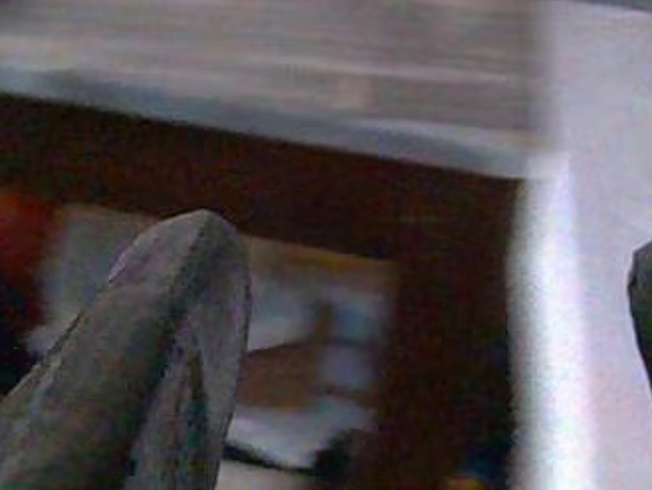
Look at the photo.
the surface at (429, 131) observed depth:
37.8 cm
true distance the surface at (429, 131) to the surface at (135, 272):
31.0 cm
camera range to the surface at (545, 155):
36.4 cm
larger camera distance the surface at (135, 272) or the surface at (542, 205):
the surface at (542, 205)
